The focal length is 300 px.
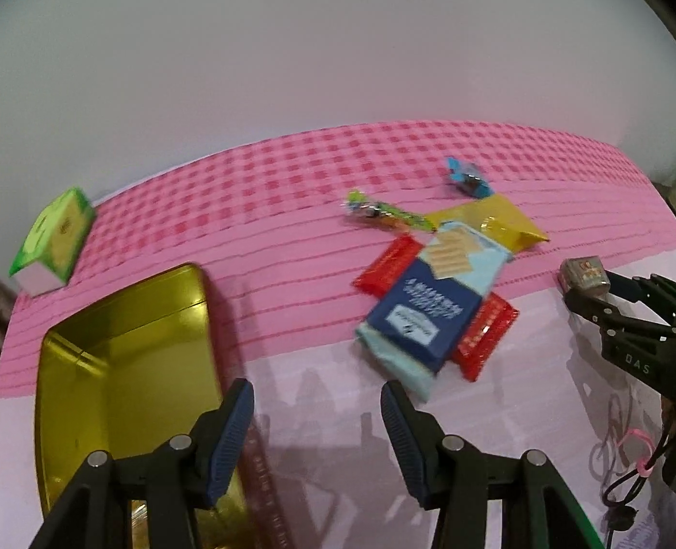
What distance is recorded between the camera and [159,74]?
24.9cm

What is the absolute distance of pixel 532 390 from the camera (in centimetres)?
15.8

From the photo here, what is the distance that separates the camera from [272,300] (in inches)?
8.41

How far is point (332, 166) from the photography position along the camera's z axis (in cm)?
30.6

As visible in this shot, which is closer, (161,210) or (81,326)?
(81,326)

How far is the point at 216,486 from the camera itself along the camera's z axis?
59mm

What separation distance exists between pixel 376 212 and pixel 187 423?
212 millimetres

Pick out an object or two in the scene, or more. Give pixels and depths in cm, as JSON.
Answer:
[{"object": "open gold tin", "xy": [129, 359], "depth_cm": 19.0}]

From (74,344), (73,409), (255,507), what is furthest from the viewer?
(74,344)

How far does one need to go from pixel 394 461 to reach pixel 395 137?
13.39 inches

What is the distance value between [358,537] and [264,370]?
0.123 meters

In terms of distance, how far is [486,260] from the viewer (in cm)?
17.9

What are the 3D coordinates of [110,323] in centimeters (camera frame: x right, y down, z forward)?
(-18.4, 3.5, 18.6)

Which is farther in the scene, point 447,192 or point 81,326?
point 447,192

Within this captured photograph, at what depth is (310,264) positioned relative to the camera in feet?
0.758

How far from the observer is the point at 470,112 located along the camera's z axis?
0.353 meters

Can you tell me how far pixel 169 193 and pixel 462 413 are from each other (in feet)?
1.247

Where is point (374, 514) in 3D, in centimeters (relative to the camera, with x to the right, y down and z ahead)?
(2.4, 13.3, 12.6)
